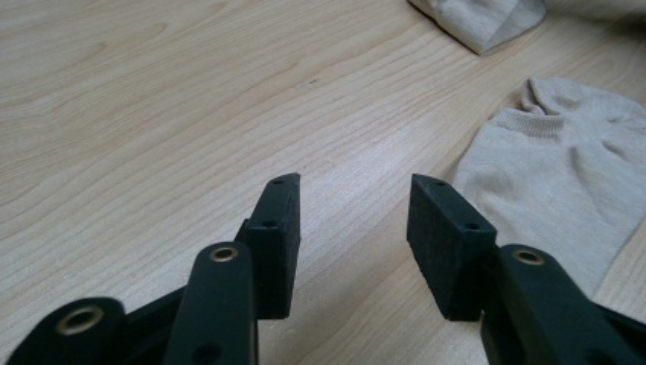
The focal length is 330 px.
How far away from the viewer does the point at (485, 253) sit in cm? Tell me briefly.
Maybe 7.3 centimeters.
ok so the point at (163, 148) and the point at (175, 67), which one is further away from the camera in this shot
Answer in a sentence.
The more distant is the point at (175, 67).
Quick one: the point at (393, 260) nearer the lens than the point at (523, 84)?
Yes.
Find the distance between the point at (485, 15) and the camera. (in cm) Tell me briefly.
Approximately 25.7 centimeters.
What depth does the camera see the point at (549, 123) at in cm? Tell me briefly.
Around 18.3 centimeters.
